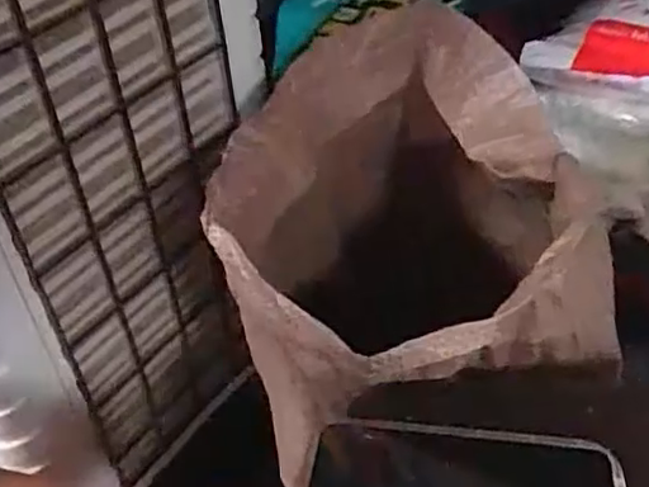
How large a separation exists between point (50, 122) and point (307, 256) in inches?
12.63

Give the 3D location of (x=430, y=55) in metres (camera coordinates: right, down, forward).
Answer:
(0.097, -0.172, 0.717)

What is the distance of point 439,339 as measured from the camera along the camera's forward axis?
438 millimetres

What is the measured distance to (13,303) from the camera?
0.617 metres

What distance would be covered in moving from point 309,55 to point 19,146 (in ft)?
0.927

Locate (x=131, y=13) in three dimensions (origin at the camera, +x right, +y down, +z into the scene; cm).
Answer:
(-15.4, -18.3, 62.7)

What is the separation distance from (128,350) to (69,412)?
8.9 centimetres

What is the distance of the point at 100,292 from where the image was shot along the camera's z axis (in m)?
0.714

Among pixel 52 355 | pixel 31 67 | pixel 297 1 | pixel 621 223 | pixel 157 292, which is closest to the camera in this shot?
pixel 31 67

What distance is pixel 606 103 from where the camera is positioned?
2.629ft

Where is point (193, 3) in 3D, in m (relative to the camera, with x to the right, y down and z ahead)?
(-0.114, -0.209, 0.684)

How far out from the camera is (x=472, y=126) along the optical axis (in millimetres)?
679

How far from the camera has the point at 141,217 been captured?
726 mm

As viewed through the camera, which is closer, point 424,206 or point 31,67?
point 31,67

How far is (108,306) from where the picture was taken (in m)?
0.724

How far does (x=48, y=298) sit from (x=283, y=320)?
0.264 meters

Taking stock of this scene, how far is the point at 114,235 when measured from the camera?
70.0cm

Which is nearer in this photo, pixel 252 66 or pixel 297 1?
pixel 252 66

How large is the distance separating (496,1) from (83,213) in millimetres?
748

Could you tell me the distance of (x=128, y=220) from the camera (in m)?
0.711

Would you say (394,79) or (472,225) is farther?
(472,225)

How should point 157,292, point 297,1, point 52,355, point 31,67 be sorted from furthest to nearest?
point 297,1 → point 157,292 → point 52,355 → point 31,67

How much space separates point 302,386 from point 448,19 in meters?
0.366
